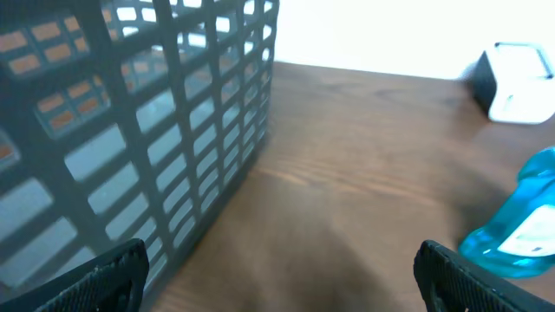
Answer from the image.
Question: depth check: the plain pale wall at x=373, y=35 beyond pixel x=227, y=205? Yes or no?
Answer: yes

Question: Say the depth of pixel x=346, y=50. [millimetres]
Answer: 563 millimetres

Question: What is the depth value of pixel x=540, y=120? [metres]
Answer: 0.424 metres

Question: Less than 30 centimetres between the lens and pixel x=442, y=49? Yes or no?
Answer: no

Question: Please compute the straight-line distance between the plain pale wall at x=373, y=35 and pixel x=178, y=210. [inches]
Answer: 19.6 inches

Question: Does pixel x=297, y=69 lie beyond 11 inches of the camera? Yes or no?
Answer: yes

